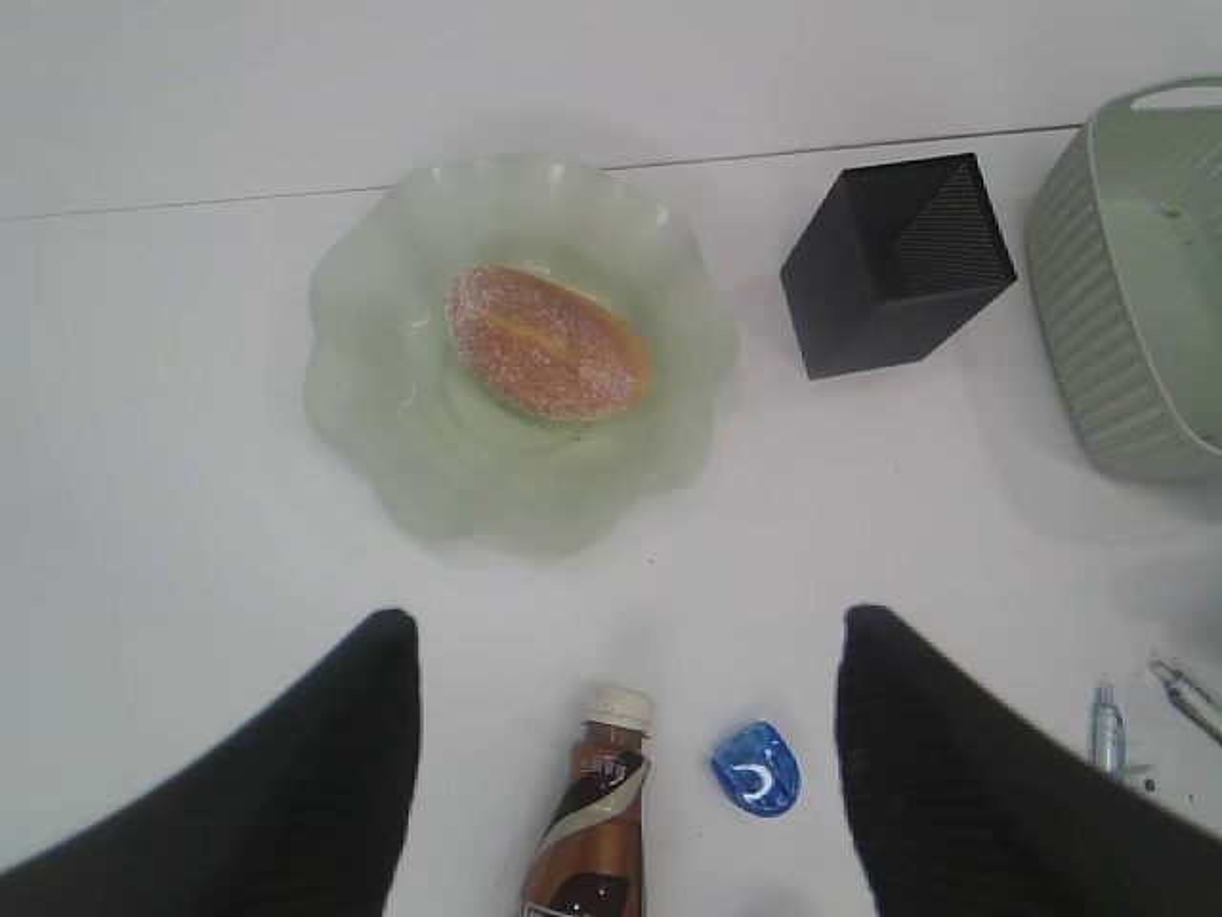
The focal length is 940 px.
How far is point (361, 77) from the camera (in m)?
0.572
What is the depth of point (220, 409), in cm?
50.5
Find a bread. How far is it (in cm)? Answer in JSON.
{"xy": [548, 352], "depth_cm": 46.6}
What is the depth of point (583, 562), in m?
0.499
